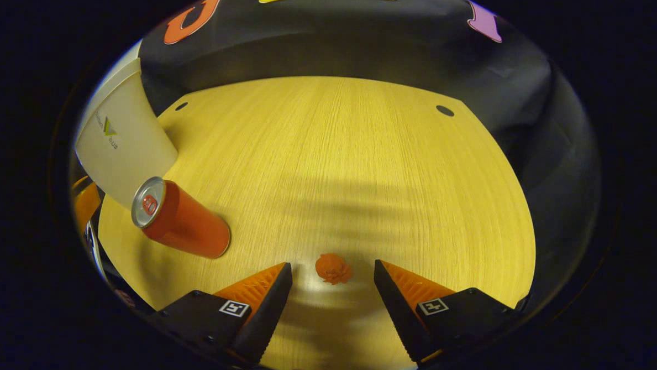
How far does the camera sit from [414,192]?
0.698 feet

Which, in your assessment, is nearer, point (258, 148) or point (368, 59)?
point (258, 148)

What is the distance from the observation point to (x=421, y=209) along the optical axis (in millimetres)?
199

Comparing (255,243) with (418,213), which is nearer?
(255,243)

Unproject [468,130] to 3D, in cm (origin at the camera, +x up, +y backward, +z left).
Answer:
(15.2, -31.0, -33.8)

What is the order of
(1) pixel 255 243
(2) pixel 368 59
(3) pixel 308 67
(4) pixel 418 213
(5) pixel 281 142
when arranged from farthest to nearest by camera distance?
(3) pixel 308 67, (2) pixel 368 59, (5) pixel 281 142, (4) pixel 418 213, (1) pixel 255 243

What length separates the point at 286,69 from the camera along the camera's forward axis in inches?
15.82

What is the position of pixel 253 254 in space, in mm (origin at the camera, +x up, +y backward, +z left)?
(-85, -167, 82)

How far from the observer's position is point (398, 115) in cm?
31.1

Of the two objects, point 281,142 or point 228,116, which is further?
point 228,116

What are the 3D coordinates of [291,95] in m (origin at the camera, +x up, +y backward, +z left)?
(0.227, -0.348, 0.085)

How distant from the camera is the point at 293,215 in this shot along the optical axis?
0.195m

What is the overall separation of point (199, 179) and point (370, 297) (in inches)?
11.29

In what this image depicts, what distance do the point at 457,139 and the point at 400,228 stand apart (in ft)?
0.860

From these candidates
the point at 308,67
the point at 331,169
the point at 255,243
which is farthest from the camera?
the point at 308,67

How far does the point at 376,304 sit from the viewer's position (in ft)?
0.452

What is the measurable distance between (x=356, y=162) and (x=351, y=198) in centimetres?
6.2

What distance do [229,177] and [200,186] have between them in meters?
0.051

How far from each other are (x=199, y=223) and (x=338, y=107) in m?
0.317

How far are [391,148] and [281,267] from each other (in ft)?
0.769

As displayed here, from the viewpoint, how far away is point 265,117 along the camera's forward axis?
299 mm

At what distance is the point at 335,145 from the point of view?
0.843 feet

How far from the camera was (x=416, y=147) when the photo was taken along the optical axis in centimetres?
26.0
